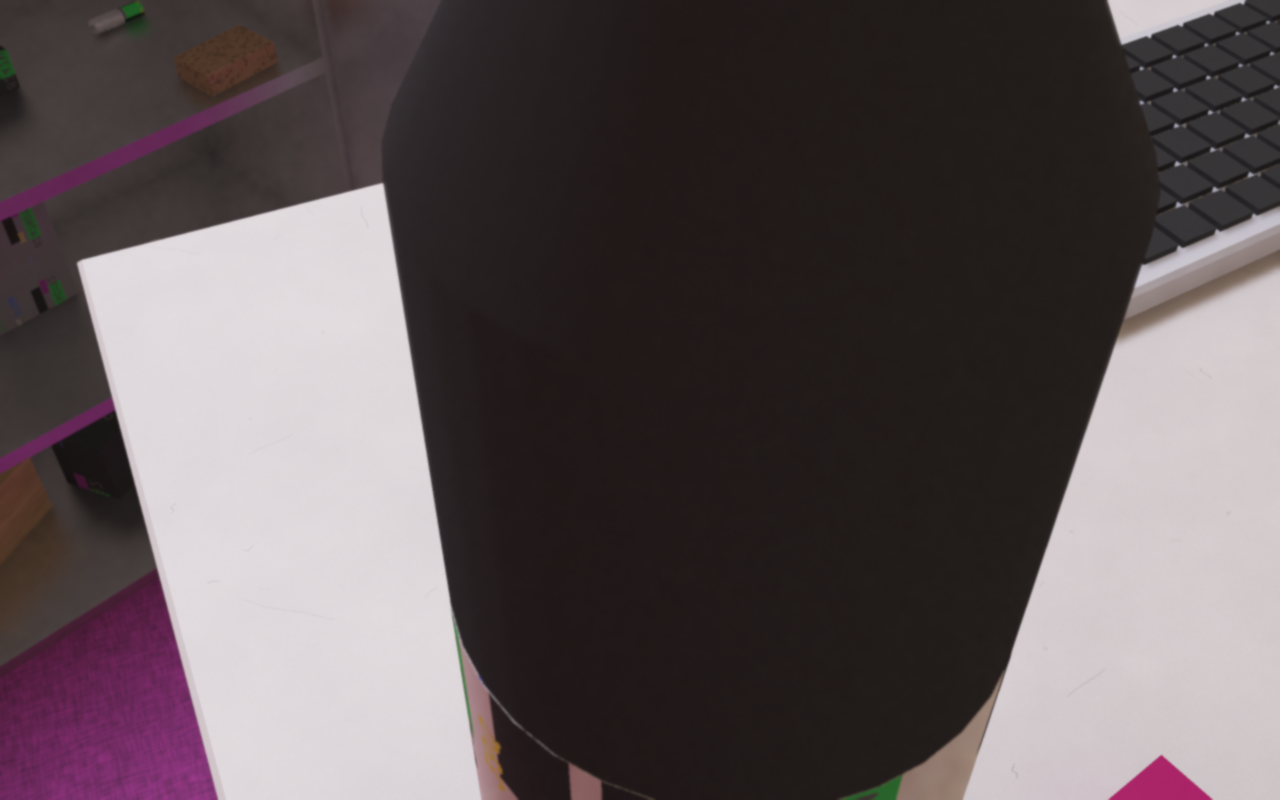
What's the distance between pixel 298,86 and pixel 1152,95 (centimeters)? 93.2 centimetres
Pixel 298,86 — depth (centimeters)? 130.0 centimetres
pixel 1152,95 vs pixel 1049,179, which is further away pixel 1152,95
What is the distance between the camera and pixel 920,711 (centimeters)? 17.4 centimetres
I want to know how far pixel 1220,247 is from the camera. Measure in centimeters. 49.1 centimetres
